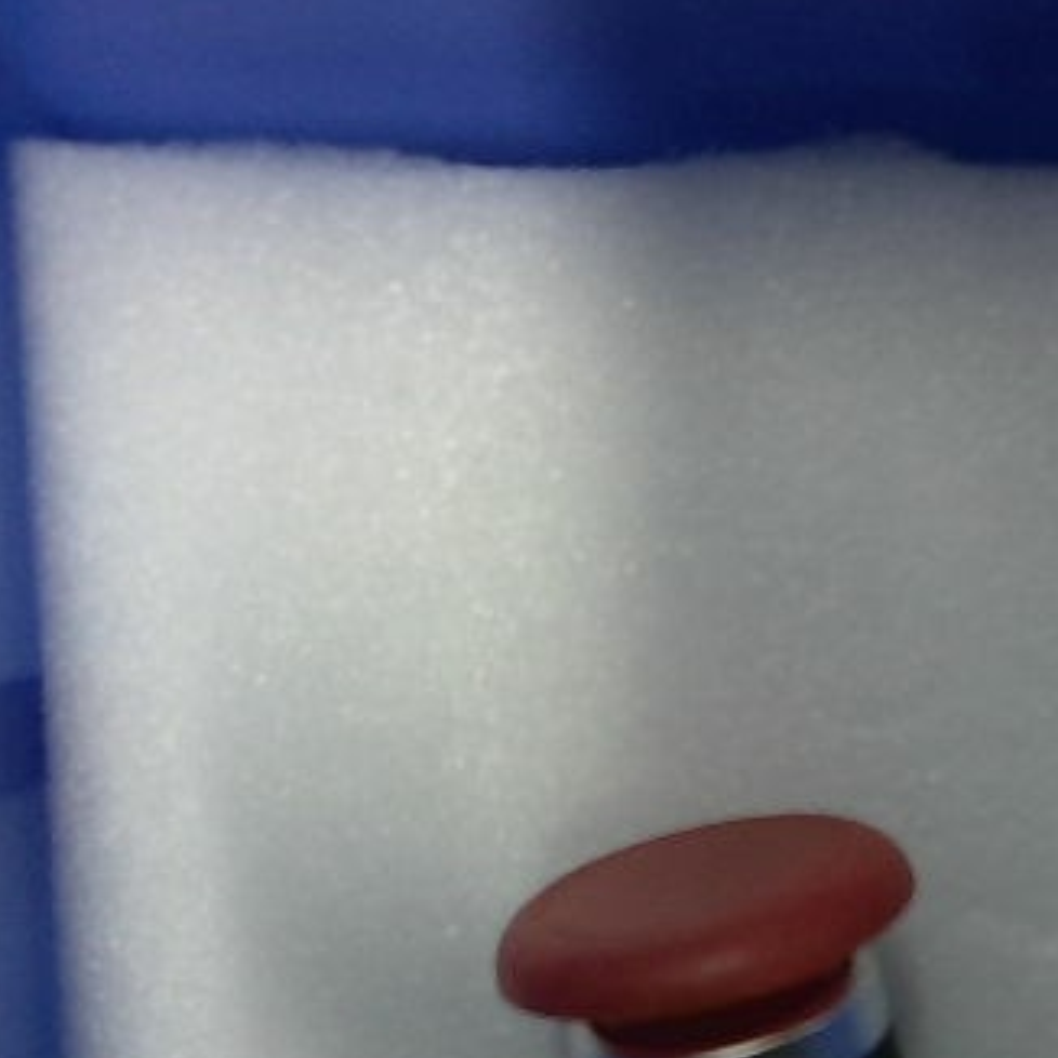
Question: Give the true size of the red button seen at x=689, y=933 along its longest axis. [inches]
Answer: Around 1.7 in

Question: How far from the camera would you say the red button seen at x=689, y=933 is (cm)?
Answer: Around 14.9 cm

